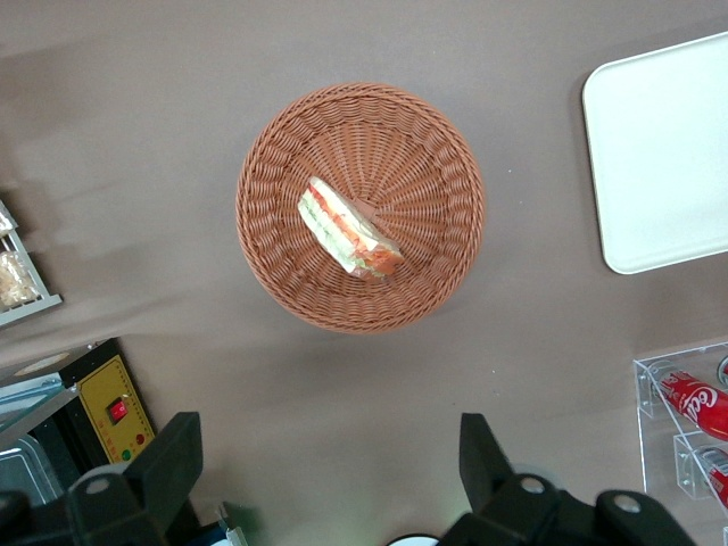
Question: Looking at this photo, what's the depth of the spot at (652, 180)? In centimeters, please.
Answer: 56.0 centimeters.

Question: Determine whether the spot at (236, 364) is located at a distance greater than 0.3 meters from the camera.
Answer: Yes.

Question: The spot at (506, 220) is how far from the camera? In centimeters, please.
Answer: 57.5 centimeters.

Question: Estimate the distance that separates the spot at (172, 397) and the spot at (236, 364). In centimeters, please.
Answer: 10.9 centimeters.

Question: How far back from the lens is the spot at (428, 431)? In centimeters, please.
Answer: 64.4 centimeters.

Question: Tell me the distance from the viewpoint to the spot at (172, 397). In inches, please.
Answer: 25.0 inches.

